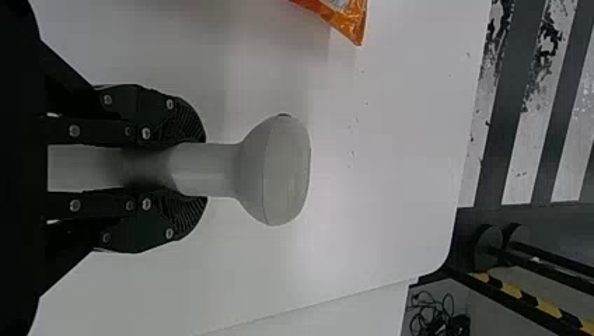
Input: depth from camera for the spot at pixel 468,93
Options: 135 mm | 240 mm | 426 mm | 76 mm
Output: 426 mm
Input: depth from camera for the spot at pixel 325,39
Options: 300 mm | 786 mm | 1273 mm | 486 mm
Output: 300 mm
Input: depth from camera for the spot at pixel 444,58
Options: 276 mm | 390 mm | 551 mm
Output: 390 mm
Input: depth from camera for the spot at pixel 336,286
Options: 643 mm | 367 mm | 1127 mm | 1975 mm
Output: 367 mm
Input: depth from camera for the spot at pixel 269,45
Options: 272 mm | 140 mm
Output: 272 mm
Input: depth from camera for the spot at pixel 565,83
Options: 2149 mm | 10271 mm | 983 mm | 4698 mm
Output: 2149 mm
